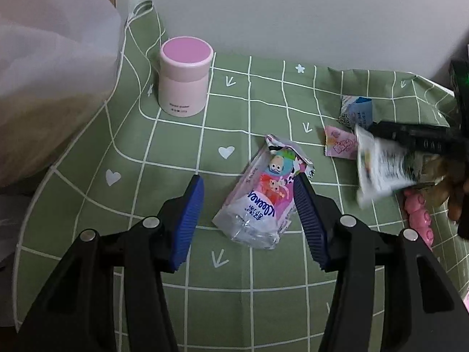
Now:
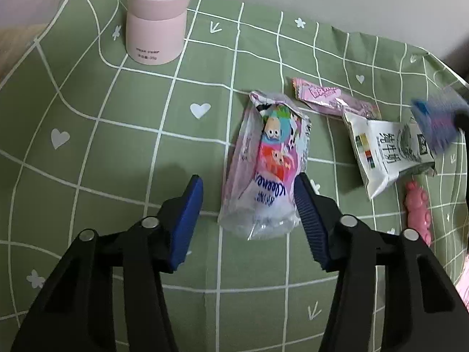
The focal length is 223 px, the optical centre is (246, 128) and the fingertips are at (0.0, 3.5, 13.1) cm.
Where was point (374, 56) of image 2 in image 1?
[367, 88]
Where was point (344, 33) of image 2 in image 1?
[339, 72]
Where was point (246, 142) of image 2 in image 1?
[253, 171]
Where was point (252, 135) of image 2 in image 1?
[259, 167]
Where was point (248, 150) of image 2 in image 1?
[253, 176]
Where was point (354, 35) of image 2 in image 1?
[348, 72]
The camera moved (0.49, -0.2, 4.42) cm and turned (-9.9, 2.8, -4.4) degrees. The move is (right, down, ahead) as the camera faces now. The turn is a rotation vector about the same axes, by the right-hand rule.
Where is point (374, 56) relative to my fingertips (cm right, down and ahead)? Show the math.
In image 1: (367, 88)
Lens distortion: too large to triangulate
Depth ≈ 25.8 cm
Right of the camera ≈ 17.7 cm
Down from the camera ≈ -9.9 cm
Offset = (right, down, depth) - fingertips = (17.7, -9.9, 25.8) - (0.0, 3.5, 13.1) = (17.7, -13.4, 12.7) cm
Between the fingers? no
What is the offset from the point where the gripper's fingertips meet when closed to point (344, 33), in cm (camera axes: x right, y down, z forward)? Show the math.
In image 1: (339, 72)
Lens distortion: too large to triangulate
Depth ≈ 25.3 cm
Right of the camera ≈ 12.9 cm
Down from the camera ≈ -12.4 cm
Offset = (right, down, depth) - fingertips = (12.9, -12.4, 25.3) - (0.0, 3.5, 13.1) = (12.9, -15.9, 12.2) cm
Between the fingers? no
